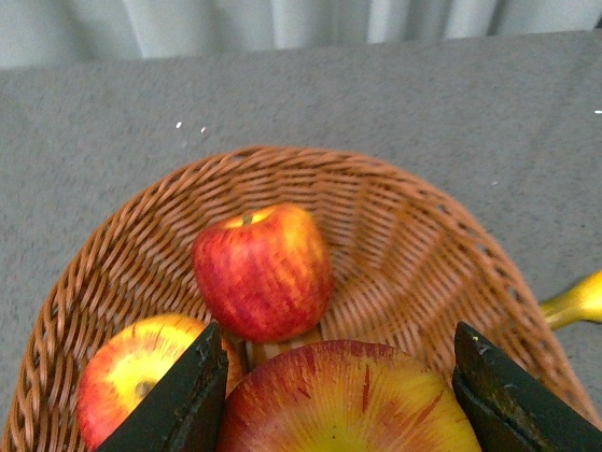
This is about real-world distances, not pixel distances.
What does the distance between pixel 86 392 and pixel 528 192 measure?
1.044 ft

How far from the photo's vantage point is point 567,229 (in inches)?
12.09

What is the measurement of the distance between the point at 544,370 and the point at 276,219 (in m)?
0.137

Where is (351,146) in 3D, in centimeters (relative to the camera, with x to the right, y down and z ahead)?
(4.2, -6.5, 35.8)

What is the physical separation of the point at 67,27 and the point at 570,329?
533 millimetres

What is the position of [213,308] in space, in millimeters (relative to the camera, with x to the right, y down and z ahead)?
(-43, 41, 212)

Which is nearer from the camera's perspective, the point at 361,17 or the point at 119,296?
the point at 119,296

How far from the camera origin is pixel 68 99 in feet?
1.361

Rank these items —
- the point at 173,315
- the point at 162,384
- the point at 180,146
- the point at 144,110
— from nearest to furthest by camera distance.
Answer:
1. the point at 162,384
2. the point at 173,315
3. the point at 180,146
4. the point at 144,110

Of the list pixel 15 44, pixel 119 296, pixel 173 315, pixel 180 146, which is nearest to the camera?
pixel 173 315

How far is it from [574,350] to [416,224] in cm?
12.4

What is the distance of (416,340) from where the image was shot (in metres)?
0.247

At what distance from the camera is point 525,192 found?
0.328 metres

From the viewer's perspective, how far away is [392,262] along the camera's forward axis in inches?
10.31

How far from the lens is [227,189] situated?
26.6 centimetres

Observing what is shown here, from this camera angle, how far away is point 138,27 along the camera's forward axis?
426 mm

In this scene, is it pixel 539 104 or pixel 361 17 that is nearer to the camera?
pixel 539 104

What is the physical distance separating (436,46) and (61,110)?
377 millimetres

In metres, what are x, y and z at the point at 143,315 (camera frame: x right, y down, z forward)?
(-0.091, 0.052, 0.245)

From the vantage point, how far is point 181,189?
0.833ft

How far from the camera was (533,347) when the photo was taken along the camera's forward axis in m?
0.188

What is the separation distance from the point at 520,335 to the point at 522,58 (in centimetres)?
34.2

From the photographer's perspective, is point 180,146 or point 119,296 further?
point 180,146
